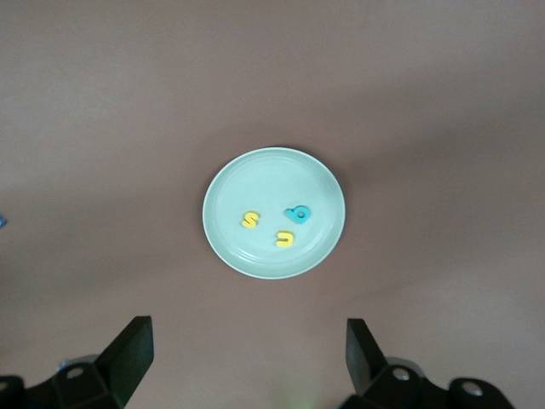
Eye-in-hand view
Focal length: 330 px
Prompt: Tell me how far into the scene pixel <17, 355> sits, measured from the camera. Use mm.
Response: 552 mm

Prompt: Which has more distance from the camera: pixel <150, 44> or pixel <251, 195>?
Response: Pixel <251, 195>

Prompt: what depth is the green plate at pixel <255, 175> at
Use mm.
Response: 460 mm

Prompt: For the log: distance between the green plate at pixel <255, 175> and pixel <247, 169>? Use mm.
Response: 15 mm

